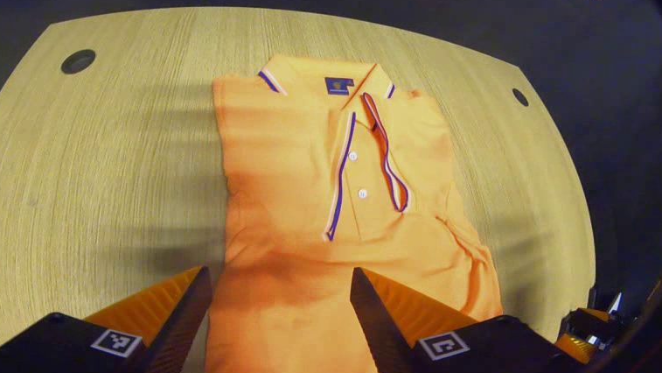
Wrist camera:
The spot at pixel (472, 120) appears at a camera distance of 15.8 inches.
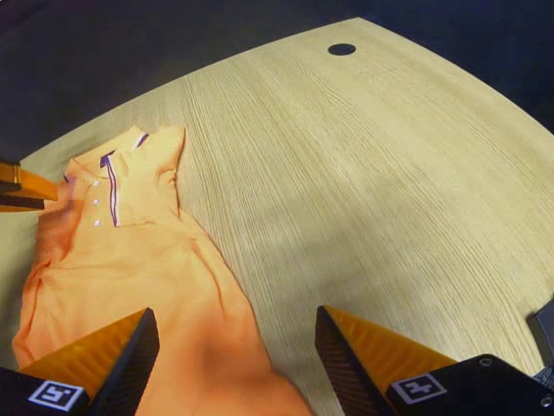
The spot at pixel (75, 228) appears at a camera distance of 14.7 inches.
